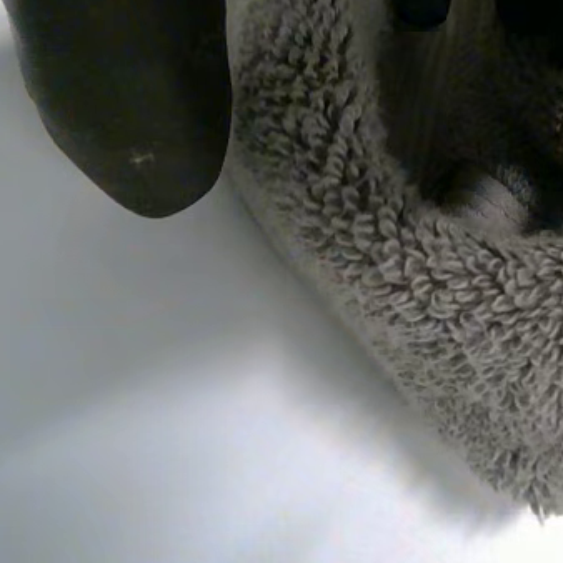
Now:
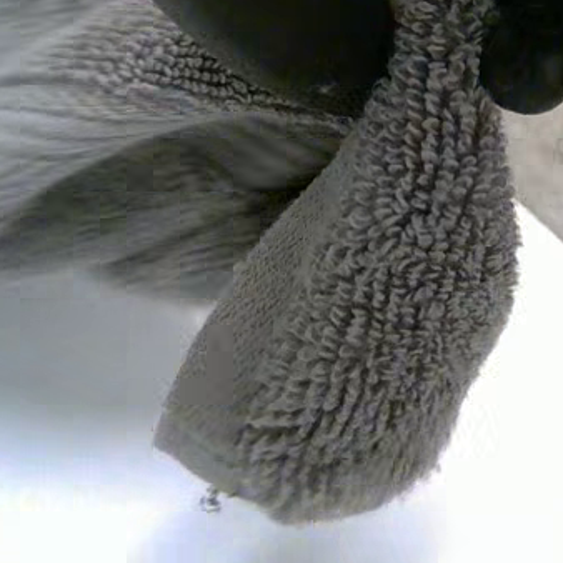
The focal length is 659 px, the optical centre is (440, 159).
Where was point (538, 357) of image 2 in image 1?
out of view
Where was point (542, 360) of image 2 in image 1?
out of view
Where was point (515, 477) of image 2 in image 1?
out of view
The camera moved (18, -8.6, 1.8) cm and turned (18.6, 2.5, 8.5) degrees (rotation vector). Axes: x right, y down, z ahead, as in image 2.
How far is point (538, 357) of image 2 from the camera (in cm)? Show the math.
Match in image 1: out of view, so can't triangulate
Depth by eye ≈ 50.6 cm
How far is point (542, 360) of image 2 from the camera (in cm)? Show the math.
Match in image 1: out of view, so can't triangulate
Depth by eye ≈ 50.4 cm
